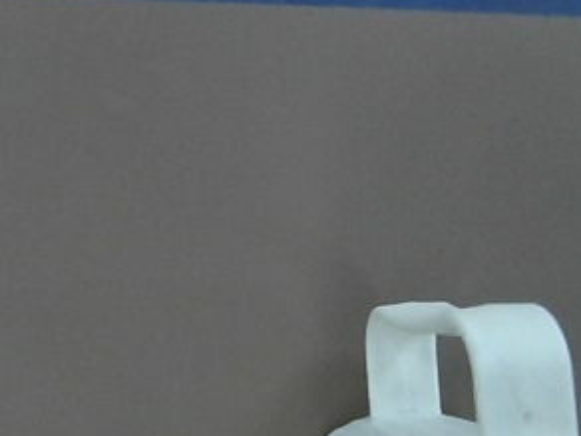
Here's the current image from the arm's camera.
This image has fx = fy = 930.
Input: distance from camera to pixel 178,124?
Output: Roughly 248 millimeters
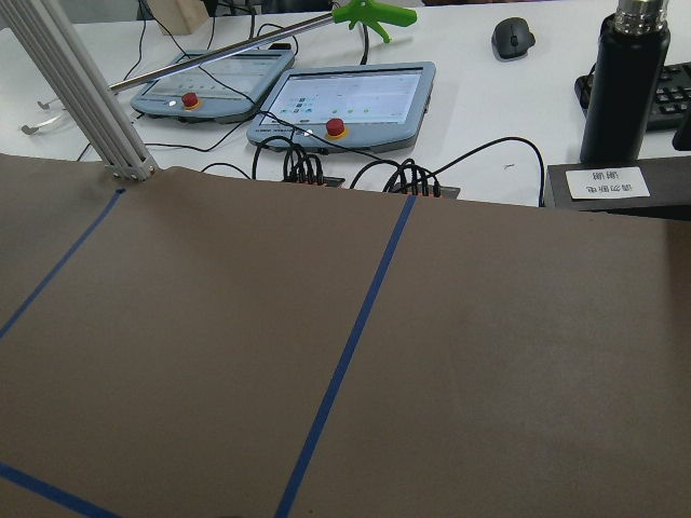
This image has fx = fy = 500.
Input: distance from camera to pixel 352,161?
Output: Roughly 783 millimeters
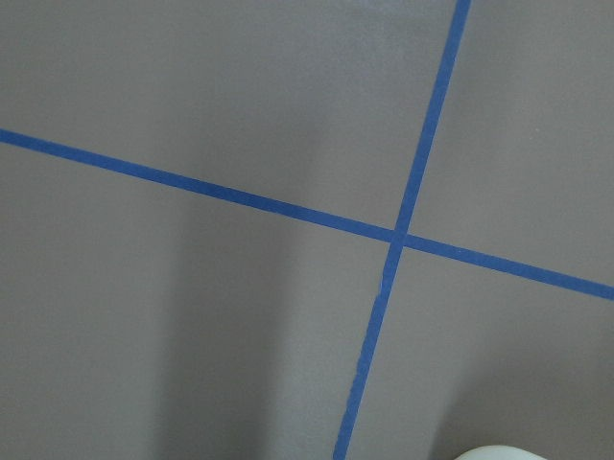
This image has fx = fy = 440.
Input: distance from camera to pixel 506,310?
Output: Roughly 338 millimeters
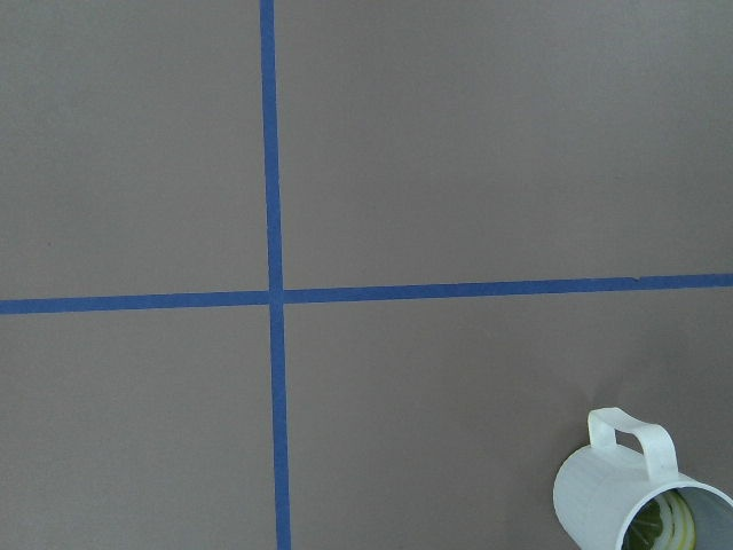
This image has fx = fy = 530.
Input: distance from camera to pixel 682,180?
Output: Roughly 400 millimeters
